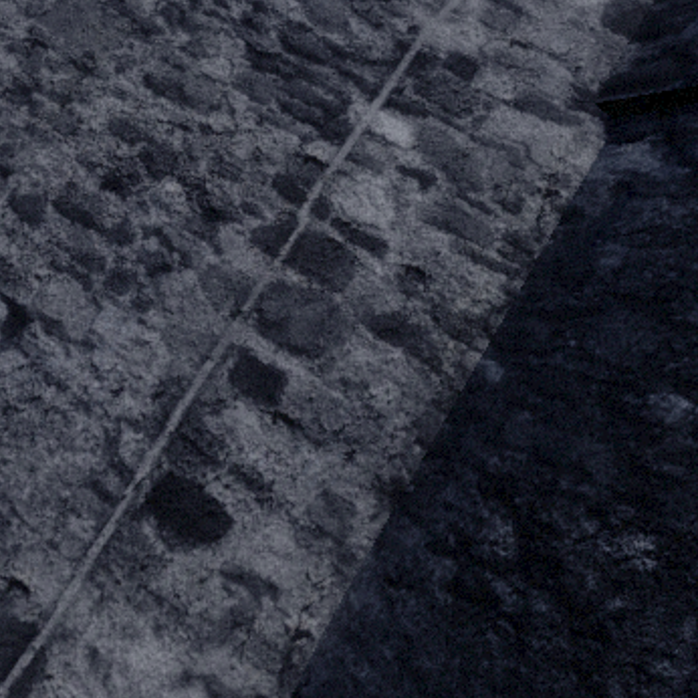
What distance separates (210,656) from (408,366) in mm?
1127

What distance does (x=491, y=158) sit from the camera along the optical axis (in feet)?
8.25

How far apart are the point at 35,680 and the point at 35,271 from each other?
4.36ft

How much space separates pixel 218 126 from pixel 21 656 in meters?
1.94

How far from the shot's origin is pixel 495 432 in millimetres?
2159

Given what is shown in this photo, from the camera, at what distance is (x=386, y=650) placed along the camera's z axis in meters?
2.02

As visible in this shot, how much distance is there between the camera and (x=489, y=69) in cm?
257

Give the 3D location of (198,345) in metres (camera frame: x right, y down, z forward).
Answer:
(-0.54, -0.02, 2.29)

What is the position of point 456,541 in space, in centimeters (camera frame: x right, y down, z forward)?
(30, 54, 204)

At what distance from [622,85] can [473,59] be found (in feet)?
1.89

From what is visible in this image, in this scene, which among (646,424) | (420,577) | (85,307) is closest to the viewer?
(646,424)

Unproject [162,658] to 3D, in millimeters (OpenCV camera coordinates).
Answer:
(-597, 953, 2143)

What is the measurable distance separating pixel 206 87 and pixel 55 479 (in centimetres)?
157

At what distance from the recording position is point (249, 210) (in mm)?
2381

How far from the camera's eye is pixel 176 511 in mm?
2206

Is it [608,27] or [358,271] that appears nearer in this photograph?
[358,271]

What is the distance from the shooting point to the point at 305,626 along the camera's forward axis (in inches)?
86.8

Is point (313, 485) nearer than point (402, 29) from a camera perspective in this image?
Yes

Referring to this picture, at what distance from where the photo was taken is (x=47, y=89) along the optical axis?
237 centimetres

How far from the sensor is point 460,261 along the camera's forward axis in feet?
8.00

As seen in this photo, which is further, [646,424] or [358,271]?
[358,271]

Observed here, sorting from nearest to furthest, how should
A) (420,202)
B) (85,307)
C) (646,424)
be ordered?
(646,424), (85,307), (420,202)

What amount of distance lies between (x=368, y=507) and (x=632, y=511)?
0.83 m
